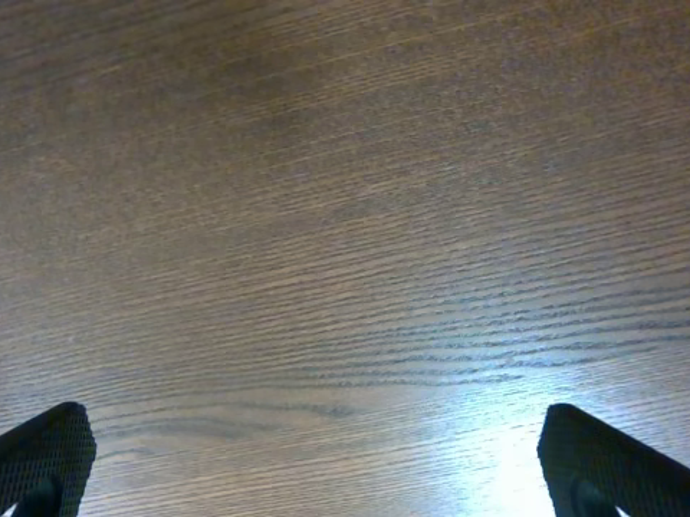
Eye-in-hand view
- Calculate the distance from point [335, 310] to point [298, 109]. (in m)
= 0.086
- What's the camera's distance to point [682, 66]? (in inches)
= 7.4
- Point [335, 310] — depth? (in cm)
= 20.4
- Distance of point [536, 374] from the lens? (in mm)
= 210
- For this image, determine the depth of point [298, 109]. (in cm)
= 19.0
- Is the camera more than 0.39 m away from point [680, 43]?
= no
